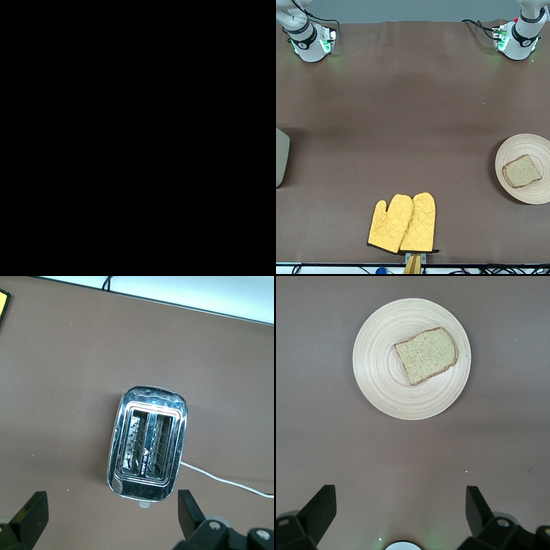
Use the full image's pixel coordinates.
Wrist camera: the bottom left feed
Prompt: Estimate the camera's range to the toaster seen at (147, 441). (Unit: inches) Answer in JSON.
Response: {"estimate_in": 19}

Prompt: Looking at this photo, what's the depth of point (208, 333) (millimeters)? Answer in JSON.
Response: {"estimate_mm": 679}

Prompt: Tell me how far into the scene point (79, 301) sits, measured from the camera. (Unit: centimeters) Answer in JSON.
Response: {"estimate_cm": 65}

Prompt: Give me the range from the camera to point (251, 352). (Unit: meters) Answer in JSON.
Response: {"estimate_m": 0.69}

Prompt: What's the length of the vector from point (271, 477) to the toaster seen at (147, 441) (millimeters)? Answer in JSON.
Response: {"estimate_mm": 460}

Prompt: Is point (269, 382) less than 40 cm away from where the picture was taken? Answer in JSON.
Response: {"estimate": false}

